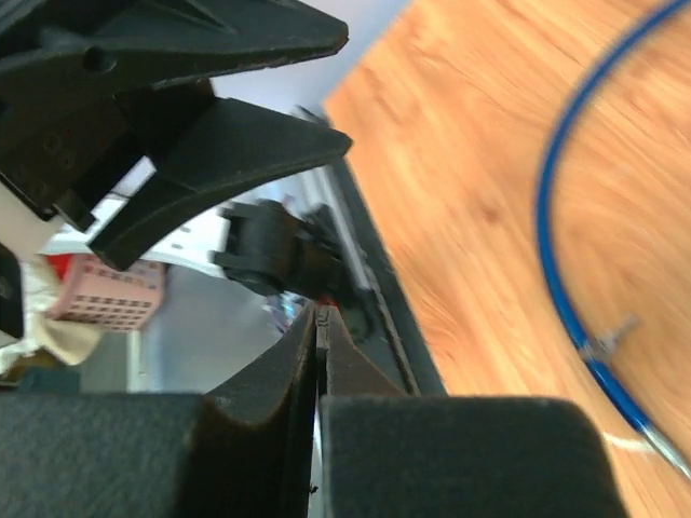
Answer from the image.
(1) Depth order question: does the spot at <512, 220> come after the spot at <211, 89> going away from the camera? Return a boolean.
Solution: True
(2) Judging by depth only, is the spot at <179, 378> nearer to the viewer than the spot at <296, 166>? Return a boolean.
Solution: False
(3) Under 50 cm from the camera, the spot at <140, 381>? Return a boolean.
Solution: False
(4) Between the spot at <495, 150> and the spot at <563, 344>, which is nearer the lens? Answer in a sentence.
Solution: Comparing how far the spot at <563, 344> and the spot at <495, 150> are from the camera, the nearer is the spot at <563, 344>.
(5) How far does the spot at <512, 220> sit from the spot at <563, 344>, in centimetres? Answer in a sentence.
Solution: The spot at <563, 344> and the spot at <512, 220> are 12 cm apart.
